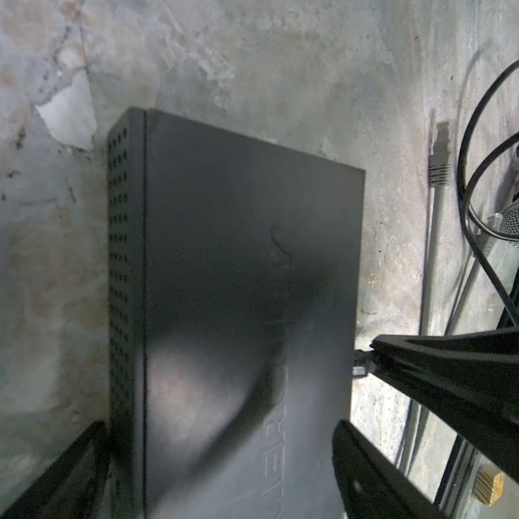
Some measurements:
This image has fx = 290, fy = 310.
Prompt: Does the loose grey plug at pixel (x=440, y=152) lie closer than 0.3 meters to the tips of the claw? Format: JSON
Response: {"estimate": true}

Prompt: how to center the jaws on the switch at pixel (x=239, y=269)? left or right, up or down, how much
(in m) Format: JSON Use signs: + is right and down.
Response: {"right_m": 0.007, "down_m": -0.047}

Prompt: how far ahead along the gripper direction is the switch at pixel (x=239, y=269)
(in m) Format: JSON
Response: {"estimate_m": 0.018}

